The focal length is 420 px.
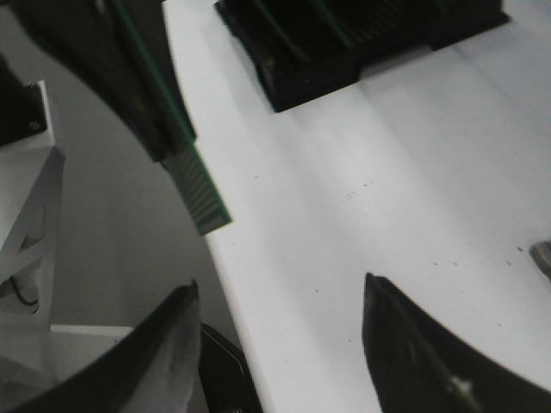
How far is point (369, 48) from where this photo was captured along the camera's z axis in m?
0.416

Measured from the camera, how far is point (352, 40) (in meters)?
0.419

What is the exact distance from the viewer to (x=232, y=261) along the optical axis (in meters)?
0.341

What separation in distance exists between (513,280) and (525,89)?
198 mm

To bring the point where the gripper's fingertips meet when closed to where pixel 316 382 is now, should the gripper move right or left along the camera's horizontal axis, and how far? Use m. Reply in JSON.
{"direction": "right", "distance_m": 0.026}

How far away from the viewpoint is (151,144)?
0.152 m

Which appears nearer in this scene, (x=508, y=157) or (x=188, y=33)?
(x=508, y=157)

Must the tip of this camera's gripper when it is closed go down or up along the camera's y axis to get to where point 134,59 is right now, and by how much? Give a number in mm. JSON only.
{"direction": "up", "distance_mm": 79}

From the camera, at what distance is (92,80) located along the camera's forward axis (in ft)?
0.469

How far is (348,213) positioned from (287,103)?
0.139 metres

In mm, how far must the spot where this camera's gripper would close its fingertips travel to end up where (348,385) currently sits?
195

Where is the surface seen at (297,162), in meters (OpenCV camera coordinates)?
(0.023, -0.032, 0.389)

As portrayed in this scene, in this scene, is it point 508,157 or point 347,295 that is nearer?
point 347,295

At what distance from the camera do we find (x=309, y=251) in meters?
0.338

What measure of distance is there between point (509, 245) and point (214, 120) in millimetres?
285

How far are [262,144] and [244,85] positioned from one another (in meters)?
0.085

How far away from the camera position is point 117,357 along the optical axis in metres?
0.078

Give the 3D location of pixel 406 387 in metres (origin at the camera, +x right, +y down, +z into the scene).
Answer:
(0.026, 0.038, 0.084)

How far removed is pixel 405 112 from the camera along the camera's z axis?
15.94 inches

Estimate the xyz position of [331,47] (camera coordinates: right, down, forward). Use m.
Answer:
(0.058, -0.147, 0.419)

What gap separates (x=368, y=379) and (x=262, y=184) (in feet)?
0.588

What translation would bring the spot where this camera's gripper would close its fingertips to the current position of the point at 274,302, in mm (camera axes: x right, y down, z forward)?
(-2, 47, 202)

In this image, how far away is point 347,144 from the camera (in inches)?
15.47

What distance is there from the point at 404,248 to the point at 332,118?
5.88 inches

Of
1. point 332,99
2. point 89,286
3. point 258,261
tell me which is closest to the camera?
point 258,261

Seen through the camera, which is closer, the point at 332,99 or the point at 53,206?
the point at 332,99

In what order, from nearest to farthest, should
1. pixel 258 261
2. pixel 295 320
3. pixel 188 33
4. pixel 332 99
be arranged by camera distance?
pixel 295 320 < pixel 258 261 < pixel 332 99 < pixel 188 33
